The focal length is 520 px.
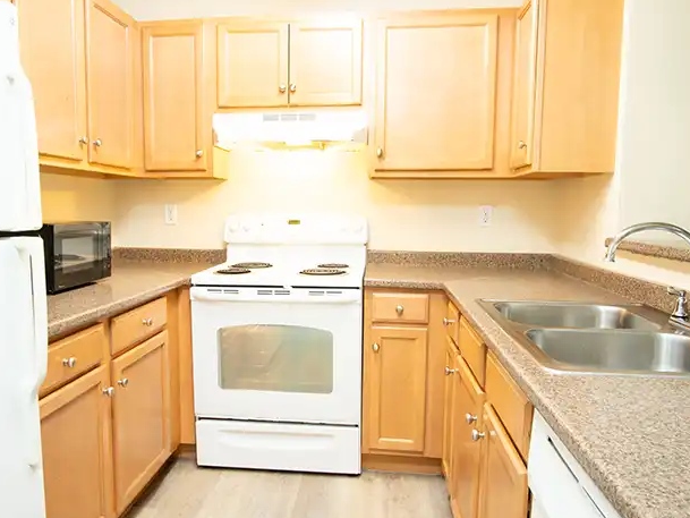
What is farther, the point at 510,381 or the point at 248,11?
the point at 248,11

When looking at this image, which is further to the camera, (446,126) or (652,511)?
(446,126)

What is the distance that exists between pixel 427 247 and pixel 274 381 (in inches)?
44.5

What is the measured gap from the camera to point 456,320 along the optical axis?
6.75 feet

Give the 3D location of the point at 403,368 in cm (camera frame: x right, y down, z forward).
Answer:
(26, 50, 238)

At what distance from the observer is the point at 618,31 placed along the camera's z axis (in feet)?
6.75

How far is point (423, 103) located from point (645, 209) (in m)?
1.07

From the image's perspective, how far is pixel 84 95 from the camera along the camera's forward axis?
6.71 ft

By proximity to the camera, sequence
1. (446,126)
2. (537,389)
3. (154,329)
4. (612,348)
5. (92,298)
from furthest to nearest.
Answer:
(446,126), (154,329), (92,298), (612,348), (537,389)

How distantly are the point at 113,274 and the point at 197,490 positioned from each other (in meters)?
1.05

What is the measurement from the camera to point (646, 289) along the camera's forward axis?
1833 mm

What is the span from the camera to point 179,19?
2.68 metres

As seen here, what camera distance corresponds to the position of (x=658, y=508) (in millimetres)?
609

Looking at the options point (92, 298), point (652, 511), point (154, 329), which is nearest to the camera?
point (652, 511)

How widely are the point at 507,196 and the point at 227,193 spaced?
1540 millimetres

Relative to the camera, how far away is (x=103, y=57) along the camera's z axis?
222cm

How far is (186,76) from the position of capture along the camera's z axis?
2.56 m

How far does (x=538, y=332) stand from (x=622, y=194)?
85 cm

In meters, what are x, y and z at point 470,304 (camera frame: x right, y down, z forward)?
(0.42, 0.15, 1.79)

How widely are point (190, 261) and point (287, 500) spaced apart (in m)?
1.43

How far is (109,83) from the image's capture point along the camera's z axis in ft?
7.45

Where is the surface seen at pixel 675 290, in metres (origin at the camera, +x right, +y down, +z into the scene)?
(0.97, 0.09, 1.61)

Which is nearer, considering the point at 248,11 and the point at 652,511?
the point at 652,511
